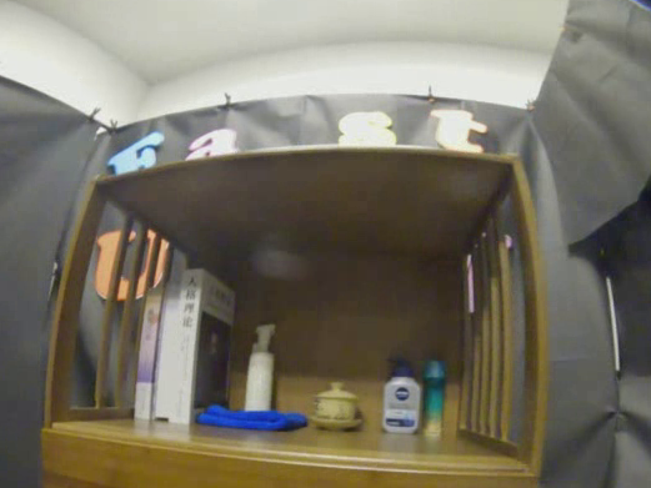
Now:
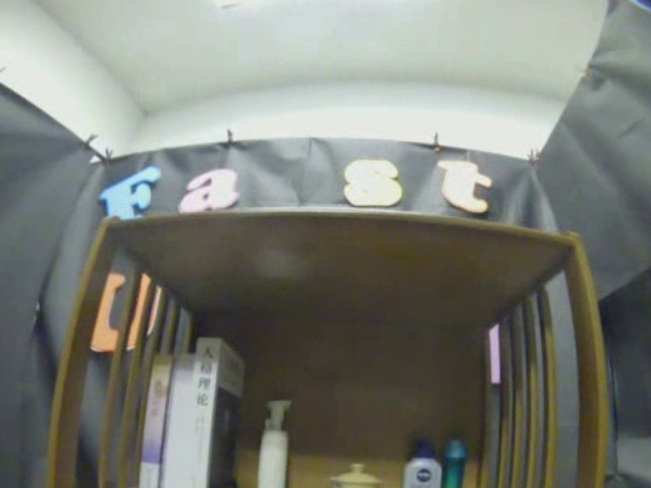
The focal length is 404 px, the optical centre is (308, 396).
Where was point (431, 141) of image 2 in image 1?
[425, 93]
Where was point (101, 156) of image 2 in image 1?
[107, 127]
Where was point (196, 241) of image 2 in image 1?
[180, 187]
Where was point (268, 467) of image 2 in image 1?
[254, 385]
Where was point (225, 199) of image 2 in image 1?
[226, 155]
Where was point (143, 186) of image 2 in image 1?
[147, 150]
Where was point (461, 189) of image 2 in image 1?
[455, 135]
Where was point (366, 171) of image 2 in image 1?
[361, 122]
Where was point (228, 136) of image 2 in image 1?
[226, 99]
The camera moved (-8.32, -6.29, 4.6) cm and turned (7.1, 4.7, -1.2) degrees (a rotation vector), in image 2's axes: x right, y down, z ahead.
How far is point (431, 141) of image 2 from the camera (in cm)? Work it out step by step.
In image 1: (425, 93)
Lens distortion: too large to triangulate
Depth by eye ≈ 114.6 cm
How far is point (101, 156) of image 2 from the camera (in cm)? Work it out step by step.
In image 1: (107, 127)
Lens distortion: too large to triangulate
Depth by eye ≈ 117.0 cm
